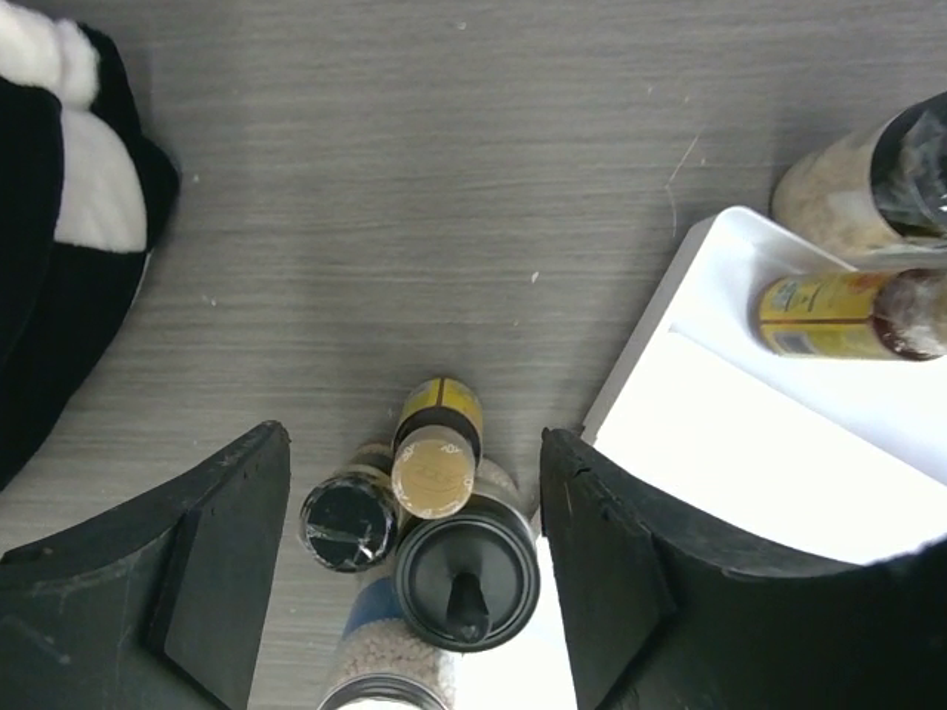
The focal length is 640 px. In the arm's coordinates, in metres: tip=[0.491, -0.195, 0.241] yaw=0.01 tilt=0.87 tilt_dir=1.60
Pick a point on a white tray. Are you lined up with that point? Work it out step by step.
White tray: pixel (853, 457)
Spot straight below the gripper: (425, 400)
Offset right in the image ≈ 0.236 m
Offset up in the image ≈ -0.038 m
Image right, in the arm's axes = (cos(yaw), sin(yaw)) = (cos(0.01), sin(0.01)) = (1.000, 0.010)
Image up, in the arm's axes = (-sin(yaw), cos(yaw)) = (-0.010, 1.000)
Move = offset right * image right + offset up * image up = 0.236 * (1.000, 0.010) + (-0.038) * (-0.010, 1.000) = (0.236, -0.036) m
New position = tip + move = (0.491, -0.195) + (0.236, -0.036) = (0.727, -0.231) m
Length of the move = sqrt(0.236^2 + (-0.036)^2) = 0.239 m
Lined up (within 0.02 m)? 0.239 >= 0.02, so no
